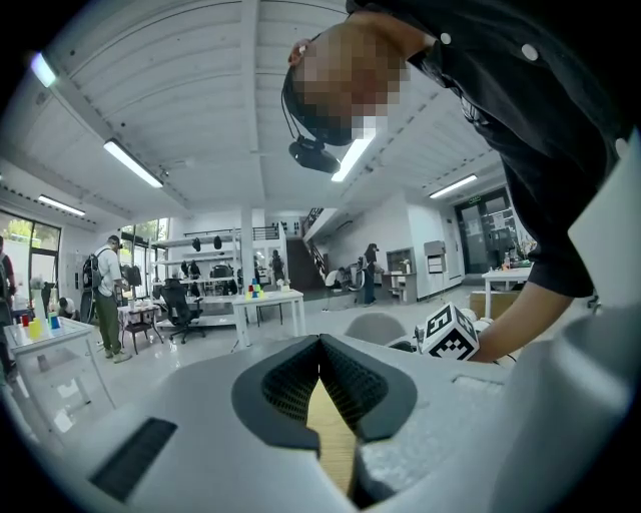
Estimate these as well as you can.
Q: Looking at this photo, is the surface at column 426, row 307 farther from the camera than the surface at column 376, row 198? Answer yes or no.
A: No.
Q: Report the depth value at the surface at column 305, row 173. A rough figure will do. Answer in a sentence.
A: Relative to the camera, the surface at column 305, row 173 sits at a depth of 2.7 metres.
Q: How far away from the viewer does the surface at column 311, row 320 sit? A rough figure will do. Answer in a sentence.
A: In this image, the depth of the surface at column 311, row 320 is roughly 2.9 metres.
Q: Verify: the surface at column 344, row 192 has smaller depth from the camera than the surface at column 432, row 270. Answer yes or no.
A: No.
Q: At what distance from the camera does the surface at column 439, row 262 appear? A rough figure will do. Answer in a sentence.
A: Measured from the camera, the surface at column 439, row 262 is 2.7 metres away.
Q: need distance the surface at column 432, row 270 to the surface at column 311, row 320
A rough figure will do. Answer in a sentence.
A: The surface at column 432, row 270 and the surface at column 311, row 320 sit about 2.8 metres from each other.
